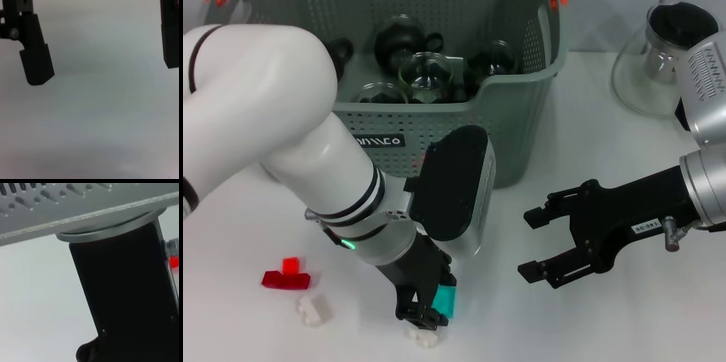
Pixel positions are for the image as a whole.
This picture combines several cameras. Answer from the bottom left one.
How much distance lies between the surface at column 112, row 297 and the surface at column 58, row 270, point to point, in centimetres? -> 26.2 cm
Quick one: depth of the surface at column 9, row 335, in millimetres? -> 422 mm
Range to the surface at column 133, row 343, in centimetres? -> 21.5 cm
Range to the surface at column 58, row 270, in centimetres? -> 46.4 cm
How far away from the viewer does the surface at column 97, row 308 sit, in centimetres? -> 20.9 cm
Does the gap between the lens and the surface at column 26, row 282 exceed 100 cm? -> no
